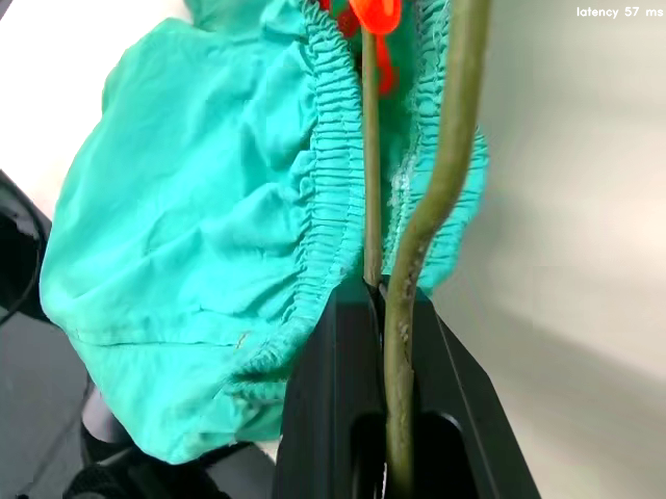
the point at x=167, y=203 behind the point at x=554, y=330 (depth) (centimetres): 3.5
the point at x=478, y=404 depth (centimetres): 6.1
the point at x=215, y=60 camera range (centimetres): 19.5
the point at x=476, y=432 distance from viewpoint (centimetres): 5.8
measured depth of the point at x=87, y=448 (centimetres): 37.9
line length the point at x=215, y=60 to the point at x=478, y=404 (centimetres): 19.2
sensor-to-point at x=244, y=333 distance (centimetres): 12.5
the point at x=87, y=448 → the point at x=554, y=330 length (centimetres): 41.5
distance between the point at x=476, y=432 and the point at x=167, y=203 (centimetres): 16.4
